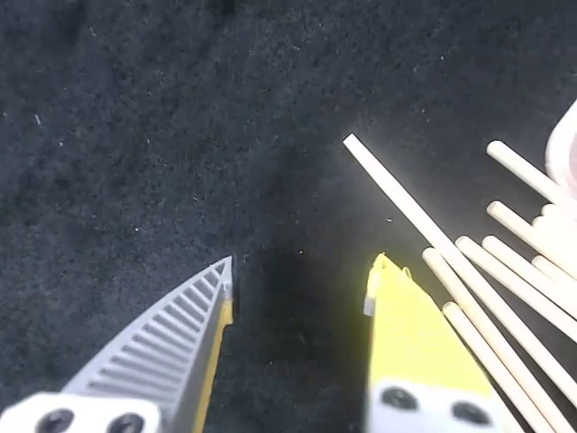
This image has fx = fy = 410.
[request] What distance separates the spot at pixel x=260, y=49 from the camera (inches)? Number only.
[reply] 5.8
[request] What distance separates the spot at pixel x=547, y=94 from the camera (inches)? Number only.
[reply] 5.9
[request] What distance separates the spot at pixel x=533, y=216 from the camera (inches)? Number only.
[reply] 5.9
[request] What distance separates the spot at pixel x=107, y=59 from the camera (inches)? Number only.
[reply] 5.7
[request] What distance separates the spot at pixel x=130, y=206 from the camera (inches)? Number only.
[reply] 5.7
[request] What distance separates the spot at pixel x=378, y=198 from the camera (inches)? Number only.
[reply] 5.8
